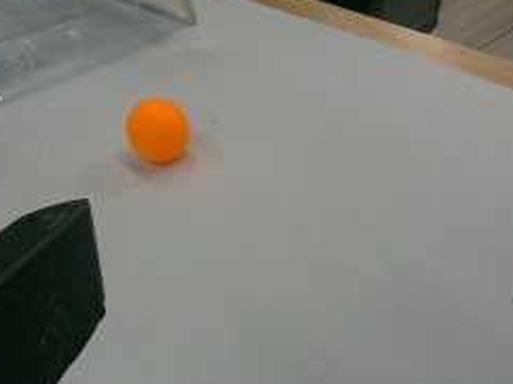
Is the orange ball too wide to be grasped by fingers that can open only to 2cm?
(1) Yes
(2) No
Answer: (1) Yes
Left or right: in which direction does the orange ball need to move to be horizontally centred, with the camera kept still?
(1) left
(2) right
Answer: (2) right
